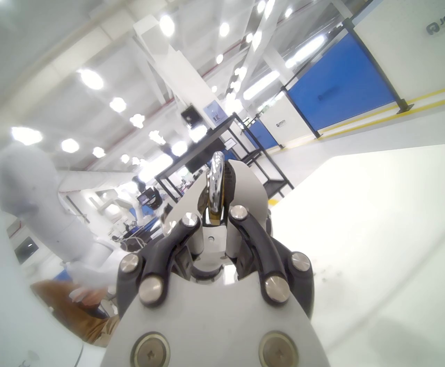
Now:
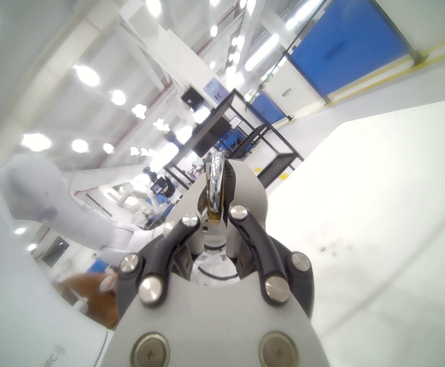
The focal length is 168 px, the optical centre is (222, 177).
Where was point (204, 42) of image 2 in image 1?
[209, 67]
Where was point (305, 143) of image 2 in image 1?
[295, 172]
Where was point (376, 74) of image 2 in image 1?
[363, 117]
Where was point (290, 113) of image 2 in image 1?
[282, 142]
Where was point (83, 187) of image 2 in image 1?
[64, 188]
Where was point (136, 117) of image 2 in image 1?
[133, 126]
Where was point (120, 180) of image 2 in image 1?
[104, 186]
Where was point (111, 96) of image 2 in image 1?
[111, 102]
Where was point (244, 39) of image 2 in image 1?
[246, 71]
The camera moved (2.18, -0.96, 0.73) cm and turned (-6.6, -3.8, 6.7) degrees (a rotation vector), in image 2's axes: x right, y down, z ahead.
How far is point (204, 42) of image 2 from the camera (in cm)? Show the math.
In image 1: (209, 67)
Lens distortion: too large to triangulate
Estimated depth ≈ 374.9 cm
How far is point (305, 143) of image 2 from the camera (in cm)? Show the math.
In image 1: (295, 172)
Lens distortion: small
Corrected for the turn = (295, 172) rotated by (6.6, 3.8, -6.7) degrees = (307, 142)
Disparity in x = 307 - 305 = 2 px, too small to triangulate
Estimated depth ≈ 254.7 cm
